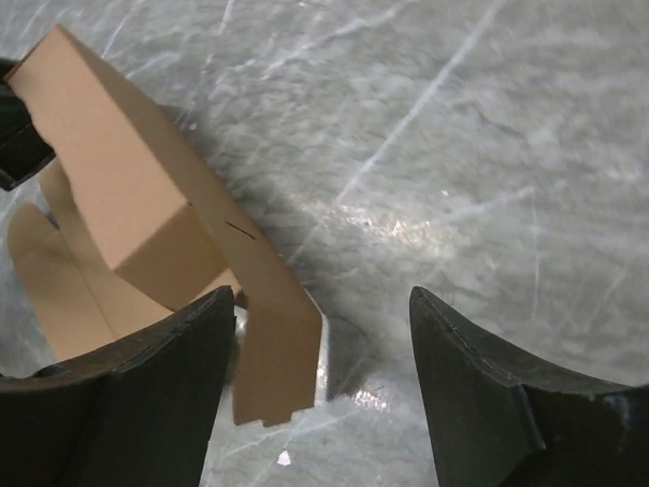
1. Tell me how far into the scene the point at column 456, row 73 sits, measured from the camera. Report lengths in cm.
~24.6 centimetres
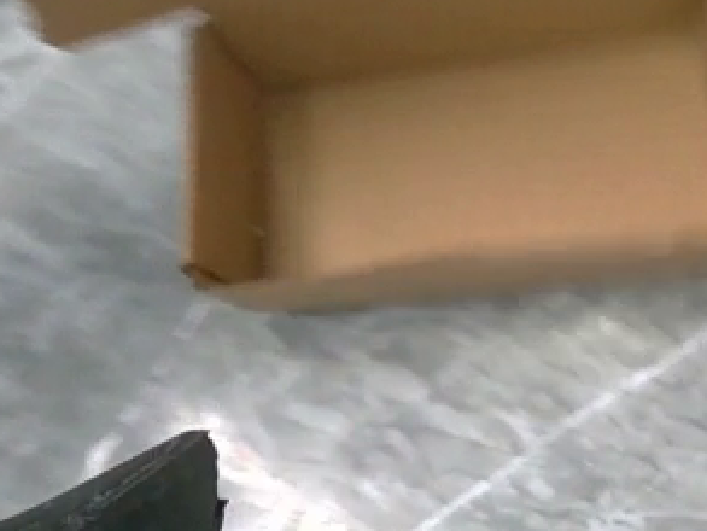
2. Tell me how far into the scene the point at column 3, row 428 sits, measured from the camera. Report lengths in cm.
~41.2 centimetres
